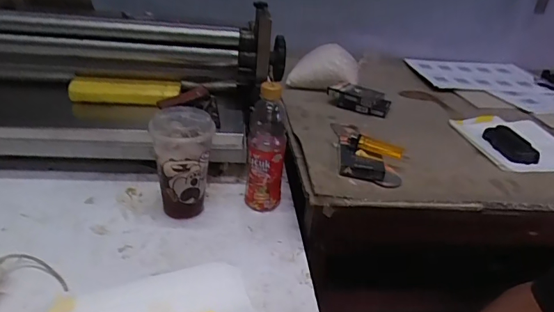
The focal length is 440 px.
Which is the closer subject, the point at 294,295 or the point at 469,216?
the point at 294,295

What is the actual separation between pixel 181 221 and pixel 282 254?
15.8 centimetres

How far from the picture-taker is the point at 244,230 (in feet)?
2.100

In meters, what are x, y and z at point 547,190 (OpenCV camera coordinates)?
(0.401, 0.051, 0.646)

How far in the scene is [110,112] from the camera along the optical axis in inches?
29.18

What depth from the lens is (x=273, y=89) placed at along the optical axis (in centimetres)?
60.6

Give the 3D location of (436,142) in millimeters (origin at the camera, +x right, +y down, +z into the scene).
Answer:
(298, -25, 817)

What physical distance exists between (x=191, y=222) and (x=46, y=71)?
14.87 inches

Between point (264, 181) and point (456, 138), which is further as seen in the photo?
point (456, 138)

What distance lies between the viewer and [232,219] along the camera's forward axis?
25.79 inches

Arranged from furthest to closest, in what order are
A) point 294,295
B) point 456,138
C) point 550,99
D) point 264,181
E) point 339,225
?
point 550,99 → point 456,138 → point 264,181 → point 339,225 → point 294,295

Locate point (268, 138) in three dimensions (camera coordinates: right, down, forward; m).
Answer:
(-0.012, -0.026, 0.646)

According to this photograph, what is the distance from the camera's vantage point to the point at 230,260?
1.854 ft

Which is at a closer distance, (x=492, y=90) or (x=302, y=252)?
(x=302, y=252)

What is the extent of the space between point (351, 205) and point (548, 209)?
286mm

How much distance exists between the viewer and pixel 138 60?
74.7 centimetres

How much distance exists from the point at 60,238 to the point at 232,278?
251 mm

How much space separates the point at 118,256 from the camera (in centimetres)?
56.5

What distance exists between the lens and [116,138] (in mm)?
676

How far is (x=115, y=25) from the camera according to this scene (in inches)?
26.81

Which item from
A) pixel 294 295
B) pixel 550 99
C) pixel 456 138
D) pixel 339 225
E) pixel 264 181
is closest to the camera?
pixel 294 295

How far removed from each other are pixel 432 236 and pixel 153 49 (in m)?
0.535
